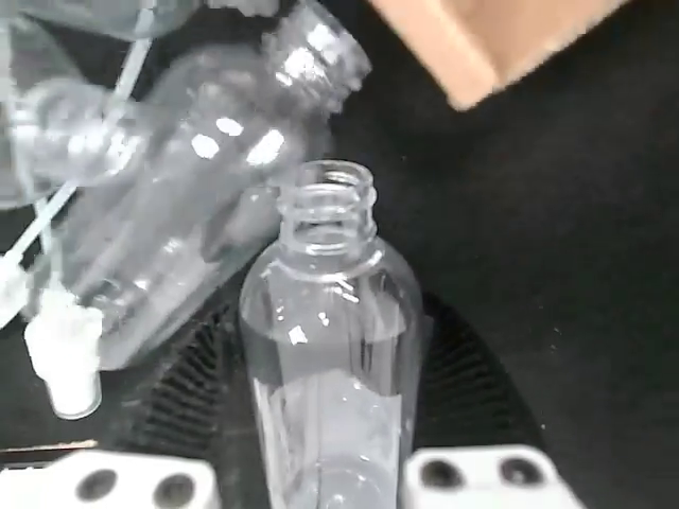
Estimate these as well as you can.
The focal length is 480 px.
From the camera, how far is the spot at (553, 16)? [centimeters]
7.7 centimeters

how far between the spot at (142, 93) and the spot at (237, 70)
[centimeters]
3.0 centimeters

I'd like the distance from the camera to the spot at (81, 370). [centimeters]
17.1 centimeters

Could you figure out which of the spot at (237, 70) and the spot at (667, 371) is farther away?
the spot at (667, 371)

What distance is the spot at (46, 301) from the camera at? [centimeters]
16.3 centimeters

